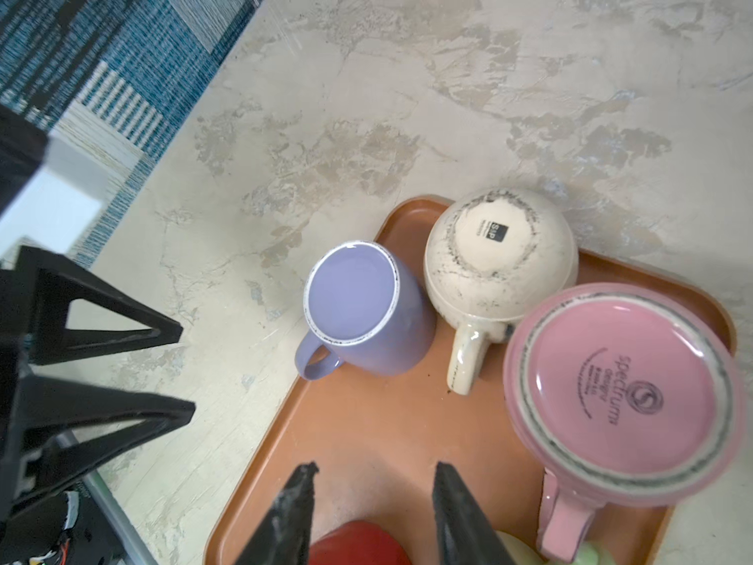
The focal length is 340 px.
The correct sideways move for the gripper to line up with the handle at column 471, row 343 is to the right.
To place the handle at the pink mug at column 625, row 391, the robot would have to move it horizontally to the right in the image.
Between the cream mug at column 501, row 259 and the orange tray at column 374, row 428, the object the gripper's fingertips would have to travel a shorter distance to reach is the cream mug.
